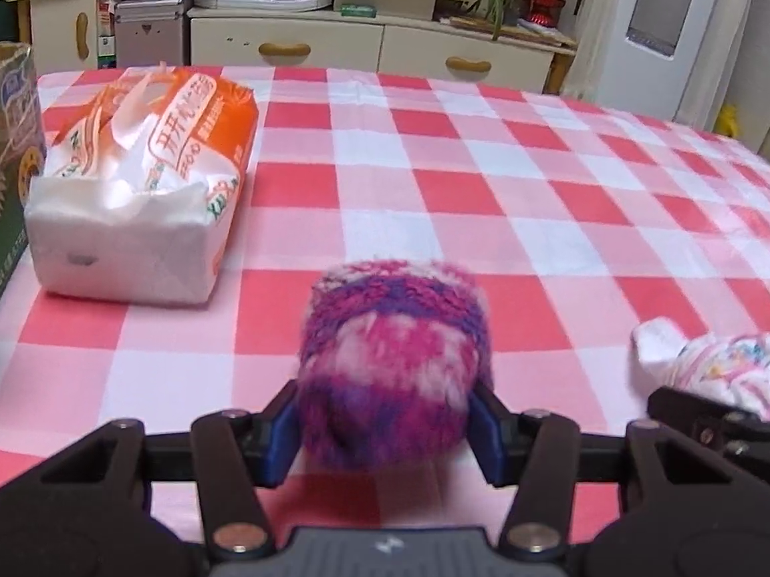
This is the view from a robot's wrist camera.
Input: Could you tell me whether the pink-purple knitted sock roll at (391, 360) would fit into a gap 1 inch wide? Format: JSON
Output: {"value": false}
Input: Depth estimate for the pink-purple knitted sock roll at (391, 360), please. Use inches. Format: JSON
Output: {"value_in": 4.9}
